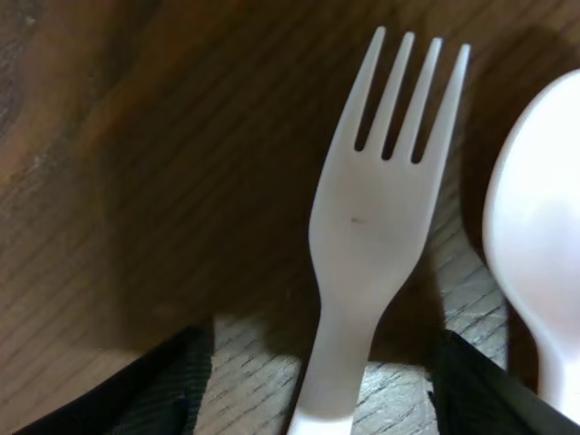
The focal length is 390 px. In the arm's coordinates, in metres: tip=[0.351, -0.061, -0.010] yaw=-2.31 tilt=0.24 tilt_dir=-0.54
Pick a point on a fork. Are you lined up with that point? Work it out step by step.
Fork: at (376, 207)
Spot straight below the gripper: (317, 352)
Gap right in the image: about 0.013 m
Gap up in the image: about 0.038 m
Image right, in the arm's axes = (cos(yaw), sin(yaw)) = (cos(-2.31), sin(-2.31)) = (-0.674, -0.739)
Image up, in the arm's axes = (-sin(yaw), cos(yaw)) = (0.739, -0.674)
Move = gap right * image right + gap up * image up = 0.013 * (-0.674, -0.739) + 0.038 * (0.739, -0.674) = (0.019, -0.035) m
Target = tip + move = (0.351, -0.061) + (0.019, -0.035) = (0.370, -0.096) m
Distance to move = sqrt(0.019^2 + (-0.035)^2) = 0.040 m
Lined up (within 0.02 m)? 0.040 >= 0.02, so no
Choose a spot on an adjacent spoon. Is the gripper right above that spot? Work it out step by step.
Adjacent spoon: at (569, 230)
Spot straight below the gripper: (317, 352)
Gap right in the image: about 0.053 m
Gap up in the image: about 0.034 m
Image right, in the arm's axes = (cos(yaw), sin(yaw)) = (cos(-2.31), sin(-2.31)) = (-0.674, -0.739)
Image up, in the arm's axes = (-sin(yaw), cos(yaw)) = (0.739, -0.674)
Move = gap right * image right + gap up * image up = 0.053 * (-0.674, -0.739) + 0.034 * (0.739, -0.674) = (-0.011, -0.062) m
Target = tip + move = (0.351, -0.061) + (-0.011, -0.062) = (0.340, -0.123) m
Distance to move = sqrt((-0.011)^2 + (-0.062)^2) = 0.063 m
Lined up (within 0.02 m)? 0.063 >= 0.02, so no
